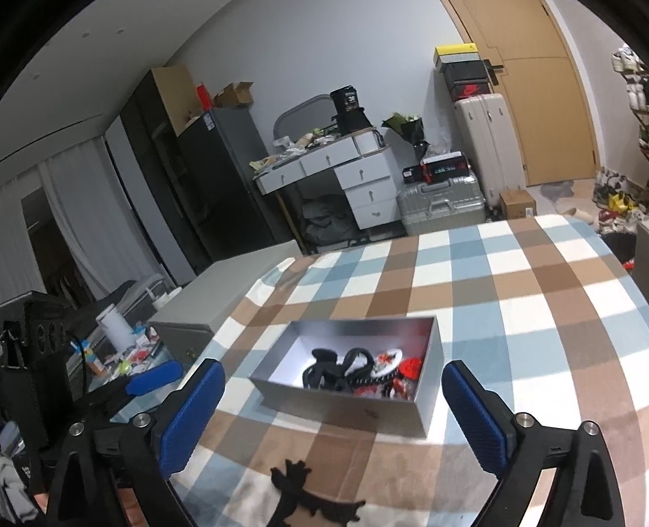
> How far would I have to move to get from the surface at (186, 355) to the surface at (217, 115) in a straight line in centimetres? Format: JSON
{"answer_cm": 184.2}
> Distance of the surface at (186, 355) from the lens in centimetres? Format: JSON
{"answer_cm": 66.1}
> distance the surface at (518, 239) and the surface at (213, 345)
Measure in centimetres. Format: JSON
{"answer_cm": 58.6}
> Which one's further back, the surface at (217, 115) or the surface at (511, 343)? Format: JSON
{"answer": "surface at (217, 115)"}
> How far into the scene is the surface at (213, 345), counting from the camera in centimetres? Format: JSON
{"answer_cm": 46.1}
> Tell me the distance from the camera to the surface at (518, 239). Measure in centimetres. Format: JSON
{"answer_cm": 38.2}
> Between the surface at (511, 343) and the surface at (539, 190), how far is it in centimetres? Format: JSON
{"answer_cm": 197.9}
